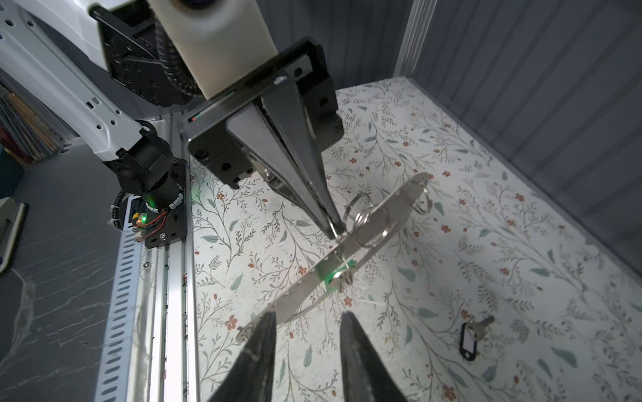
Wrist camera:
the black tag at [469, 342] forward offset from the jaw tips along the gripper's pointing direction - 13.9 centimetres.
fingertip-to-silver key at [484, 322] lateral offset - 27.2 centimetres right.
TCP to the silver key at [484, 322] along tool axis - 16.2 centimetres.
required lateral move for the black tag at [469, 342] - Right.
